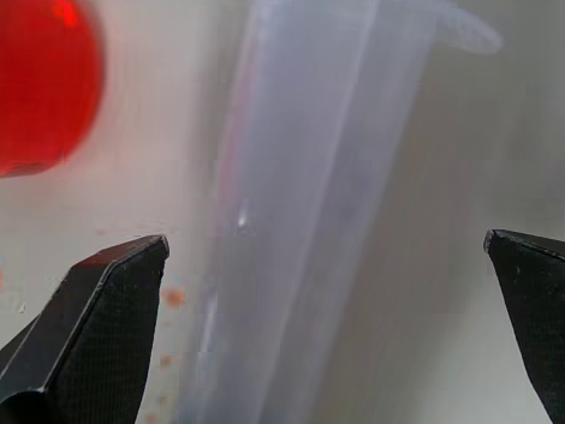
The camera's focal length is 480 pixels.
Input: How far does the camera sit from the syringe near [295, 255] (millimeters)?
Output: 116 millimeters
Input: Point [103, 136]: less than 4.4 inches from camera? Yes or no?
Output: No
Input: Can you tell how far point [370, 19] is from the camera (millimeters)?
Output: 100 millimeters
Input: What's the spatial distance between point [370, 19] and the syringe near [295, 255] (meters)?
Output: 0.056 meters
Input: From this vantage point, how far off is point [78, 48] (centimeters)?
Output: 13.5 centimeters
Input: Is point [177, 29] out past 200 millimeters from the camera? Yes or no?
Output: No
